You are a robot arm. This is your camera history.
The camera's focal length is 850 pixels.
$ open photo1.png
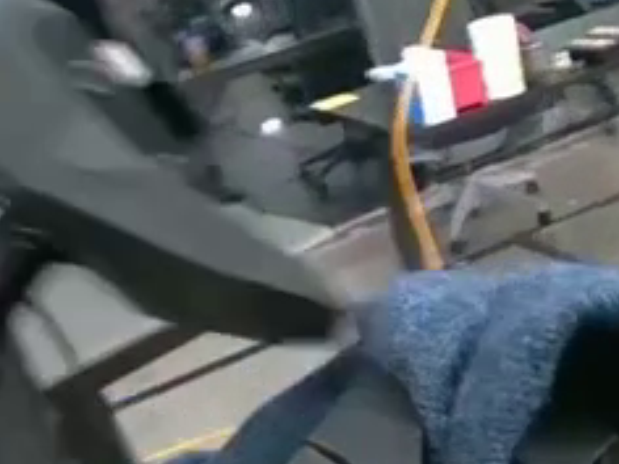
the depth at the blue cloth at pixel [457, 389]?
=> 0.08 meters
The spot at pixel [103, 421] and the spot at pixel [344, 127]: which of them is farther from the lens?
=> the spot at pixel [344, 127]
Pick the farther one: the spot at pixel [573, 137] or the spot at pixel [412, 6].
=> the spot at pixel [573, 137]
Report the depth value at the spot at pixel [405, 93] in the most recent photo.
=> 2.24 meters
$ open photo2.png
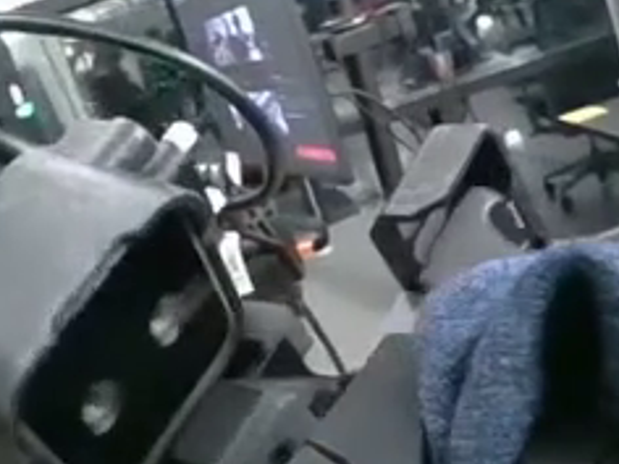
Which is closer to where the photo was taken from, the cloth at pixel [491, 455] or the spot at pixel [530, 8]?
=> the cloth at pixel [491, 455]
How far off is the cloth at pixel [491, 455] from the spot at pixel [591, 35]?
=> 3.71 meters
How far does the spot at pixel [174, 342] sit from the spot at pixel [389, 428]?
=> 0.09 meters
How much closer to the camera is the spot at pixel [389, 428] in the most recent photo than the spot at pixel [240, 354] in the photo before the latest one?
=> 2.86 meters
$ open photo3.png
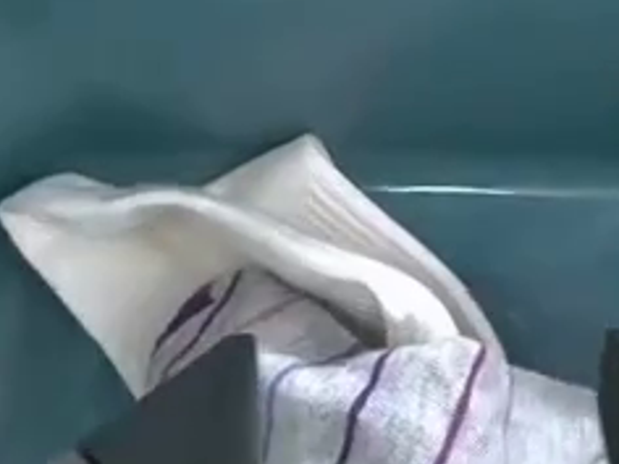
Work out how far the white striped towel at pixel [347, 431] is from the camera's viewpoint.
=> 0.21 meters
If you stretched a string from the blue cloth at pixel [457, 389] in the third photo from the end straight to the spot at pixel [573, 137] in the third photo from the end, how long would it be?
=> 4.19 meters
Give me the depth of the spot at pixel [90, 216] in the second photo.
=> 0.16 meters
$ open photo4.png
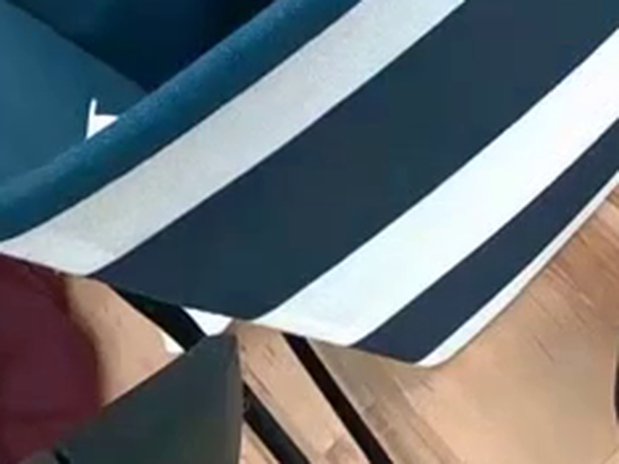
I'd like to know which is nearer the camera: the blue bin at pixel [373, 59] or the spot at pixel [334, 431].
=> the blue bin at pixel [373, 59]
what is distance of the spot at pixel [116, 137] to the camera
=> 0.14 meters
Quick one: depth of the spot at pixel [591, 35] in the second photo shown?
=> 3.48 meters
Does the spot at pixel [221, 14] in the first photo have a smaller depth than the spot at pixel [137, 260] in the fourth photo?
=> no
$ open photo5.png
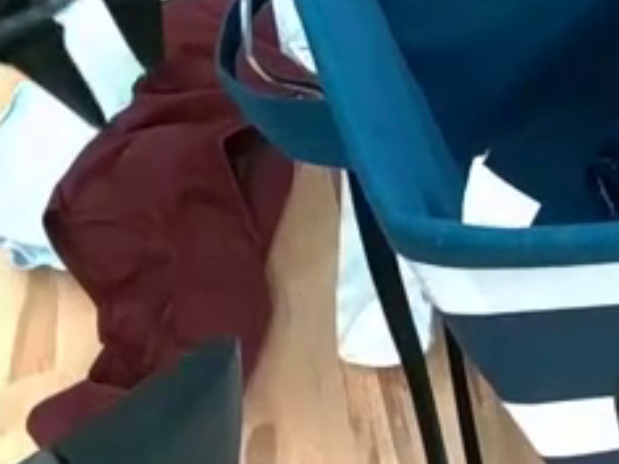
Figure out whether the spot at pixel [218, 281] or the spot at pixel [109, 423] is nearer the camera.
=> the spot at pixel [109, 423]
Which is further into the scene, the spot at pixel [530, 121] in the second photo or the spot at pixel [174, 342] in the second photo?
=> the spot at pixel [530, 121] in the second photo
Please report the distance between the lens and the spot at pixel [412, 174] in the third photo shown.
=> 0.28 meters
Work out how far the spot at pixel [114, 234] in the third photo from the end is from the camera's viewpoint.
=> 0.26 meters
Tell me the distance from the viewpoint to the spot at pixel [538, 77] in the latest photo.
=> 0.45 meters
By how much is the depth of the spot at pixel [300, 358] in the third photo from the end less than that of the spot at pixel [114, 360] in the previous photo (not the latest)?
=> 0.22 meters
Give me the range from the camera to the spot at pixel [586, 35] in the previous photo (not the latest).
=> 0.20 meters
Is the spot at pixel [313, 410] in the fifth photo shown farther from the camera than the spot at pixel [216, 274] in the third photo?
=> yes
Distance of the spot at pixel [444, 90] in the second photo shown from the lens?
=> 3.52 meters
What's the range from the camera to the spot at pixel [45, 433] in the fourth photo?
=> 0.43 meters
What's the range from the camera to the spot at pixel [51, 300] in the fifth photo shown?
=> 0.54 meters
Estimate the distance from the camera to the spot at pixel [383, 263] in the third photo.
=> 0.24 meters
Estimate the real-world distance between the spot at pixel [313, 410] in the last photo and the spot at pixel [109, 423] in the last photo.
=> 0.36 meters
